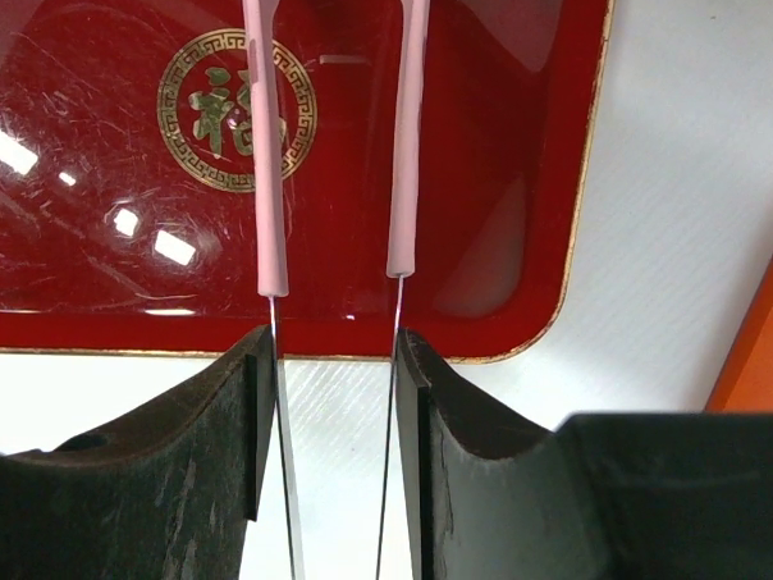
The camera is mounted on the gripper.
The forward offset of the red tray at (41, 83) from the gripper's fingertips along the tool axis is 87 millimeters.
The arm's lateral step to align the jaws with the red tray is 102 millimeters left.
